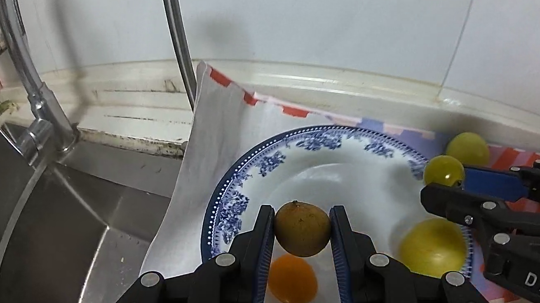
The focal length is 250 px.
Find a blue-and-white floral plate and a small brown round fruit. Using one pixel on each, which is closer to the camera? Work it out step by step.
Blue-and-white floral plate: pixel (365, 171), depth ~ 22.5 cm
Small brown round fruit: pixel (303, 228), depth ~ 10.3 cm
Depths: 10.3 < 22.5
Closer: small brown round fruit
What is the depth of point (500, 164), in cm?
24.0
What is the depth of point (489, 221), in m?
0.080
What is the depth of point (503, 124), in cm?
23.3
